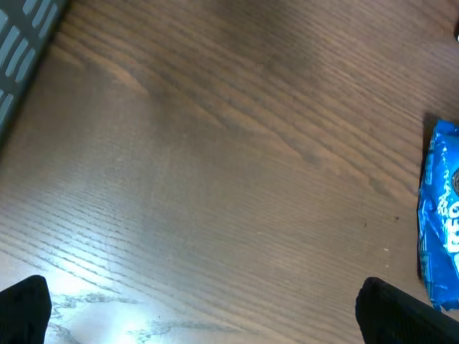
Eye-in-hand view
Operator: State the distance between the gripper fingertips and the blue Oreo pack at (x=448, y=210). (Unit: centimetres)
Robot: I'd put it at 35 centimetres.
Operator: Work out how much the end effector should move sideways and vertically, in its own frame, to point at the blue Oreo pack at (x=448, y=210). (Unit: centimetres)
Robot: You'd move 26 centimetres right and 10 centimetres down.
